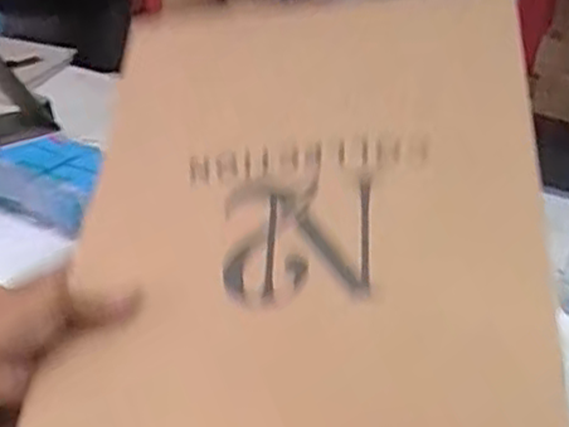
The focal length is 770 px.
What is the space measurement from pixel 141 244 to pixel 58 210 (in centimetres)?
48.2

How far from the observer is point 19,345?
0.50 m

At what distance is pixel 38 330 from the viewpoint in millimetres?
509

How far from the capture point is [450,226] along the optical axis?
514mm

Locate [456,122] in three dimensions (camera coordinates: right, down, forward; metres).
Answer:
(0.125, -0.066, 0.554)

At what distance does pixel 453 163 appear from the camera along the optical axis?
0.54 metres

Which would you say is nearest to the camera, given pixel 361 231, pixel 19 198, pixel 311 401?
pixel 311 401

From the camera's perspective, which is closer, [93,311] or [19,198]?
[93,311]

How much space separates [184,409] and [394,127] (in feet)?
0.82

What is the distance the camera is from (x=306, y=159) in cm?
57.2

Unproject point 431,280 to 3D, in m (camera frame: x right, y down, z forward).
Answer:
(0.096, 0.044, 0.501)

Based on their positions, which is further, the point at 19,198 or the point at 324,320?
the point at 19,198

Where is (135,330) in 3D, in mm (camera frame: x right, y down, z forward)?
(-102, 80, 526)

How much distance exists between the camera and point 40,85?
147.7 centimetres

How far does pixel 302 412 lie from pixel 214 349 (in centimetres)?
7.3

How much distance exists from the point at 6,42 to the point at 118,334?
1.54m

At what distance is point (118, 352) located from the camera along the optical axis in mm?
516

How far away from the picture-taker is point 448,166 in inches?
21.19

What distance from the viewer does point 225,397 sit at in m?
0.49

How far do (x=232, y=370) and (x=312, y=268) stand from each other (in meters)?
0.09

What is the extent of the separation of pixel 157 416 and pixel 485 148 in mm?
287

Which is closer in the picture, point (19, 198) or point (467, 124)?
point (467, 124)

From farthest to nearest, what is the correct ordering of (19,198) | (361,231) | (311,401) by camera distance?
(19,198) > (361,231) > (311,401)
